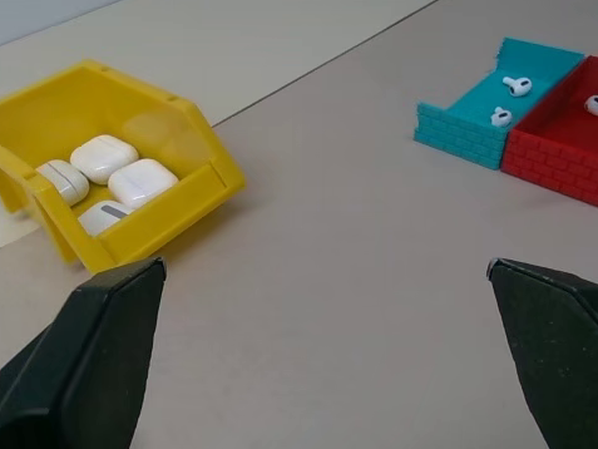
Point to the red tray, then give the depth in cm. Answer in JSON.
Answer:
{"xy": [572, 154], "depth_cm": 30.2}

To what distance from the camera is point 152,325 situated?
0.093m

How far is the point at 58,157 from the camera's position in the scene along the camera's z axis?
0.367 m

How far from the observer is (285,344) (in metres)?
0.247

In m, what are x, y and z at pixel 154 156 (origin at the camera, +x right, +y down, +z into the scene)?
(-0.102, -0.048, 0.348)

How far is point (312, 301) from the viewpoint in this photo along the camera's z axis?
0.264 m

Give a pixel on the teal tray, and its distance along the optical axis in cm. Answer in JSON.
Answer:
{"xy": [469, 122], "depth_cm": 34.2}

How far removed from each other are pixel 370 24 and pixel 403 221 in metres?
0.305

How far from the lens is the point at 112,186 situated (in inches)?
12.64

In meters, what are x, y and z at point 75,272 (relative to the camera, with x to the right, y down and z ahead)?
(-0.136, 0.030, 0.295)

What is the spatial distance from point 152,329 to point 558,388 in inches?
2.82

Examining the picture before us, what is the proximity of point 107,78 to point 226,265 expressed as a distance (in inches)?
6.56

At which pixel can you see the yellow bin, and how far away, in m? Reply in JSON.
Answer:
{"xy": [177, 197], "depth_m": 0.291}

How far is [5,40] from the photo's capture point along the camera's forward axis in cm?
58.7

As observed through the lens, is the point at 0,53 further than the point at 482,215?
Yes

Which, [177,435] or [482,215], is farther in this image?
[482,215]

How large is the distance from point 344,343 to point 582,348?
17.6cm

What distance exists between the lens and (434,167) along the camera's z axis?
344 mm

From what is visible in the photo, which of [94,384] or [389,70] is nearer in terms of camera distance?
[94,384]

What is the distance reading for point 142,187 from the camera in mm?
308
